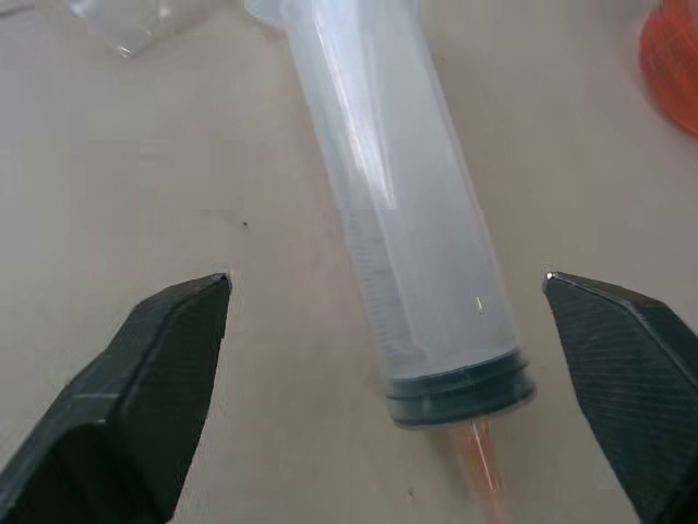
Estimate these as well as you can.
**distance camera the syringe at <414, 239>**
Its depth is about 13.5 centimetres.

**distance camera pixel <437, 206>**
Its depth is about 13.7 centimetres.

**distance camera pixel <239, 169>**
Its depth is about 13.4 centimetres.

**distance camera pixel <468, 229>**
Its depth is about 13.3 centimetres.

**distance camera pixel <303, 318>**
Its depth is about 12.5 centimetres.

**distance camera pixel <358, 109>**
Its depth is about 13.8 centimetres.

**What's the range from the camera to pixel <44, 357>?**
11.0 centimetres, roughly.

